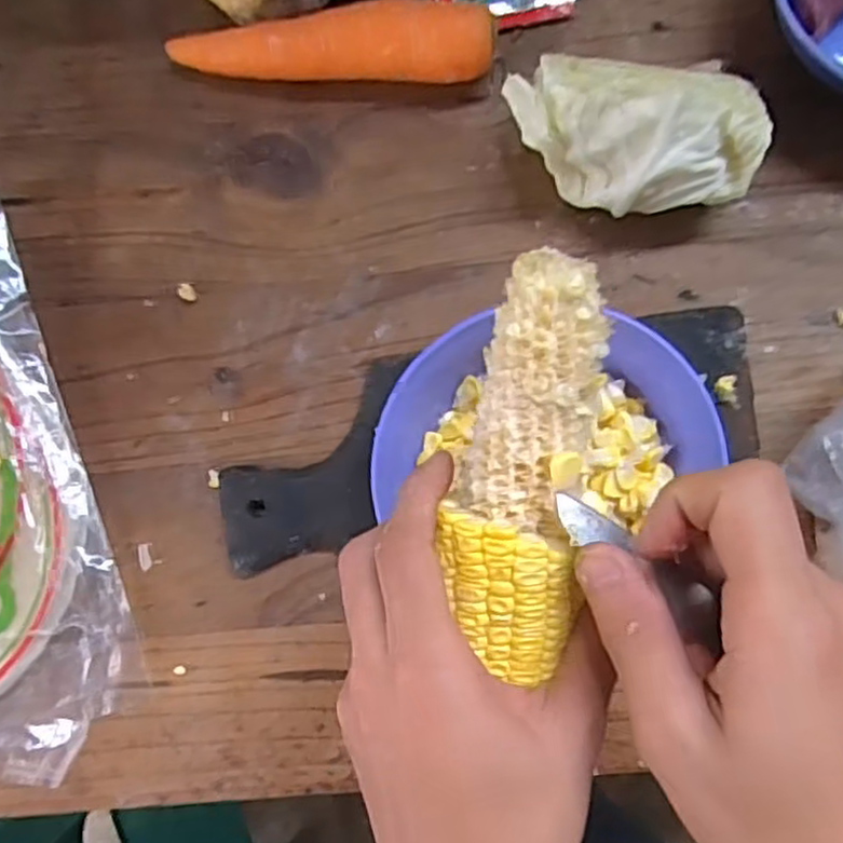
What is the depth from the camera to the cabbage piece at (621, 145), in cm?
35.6
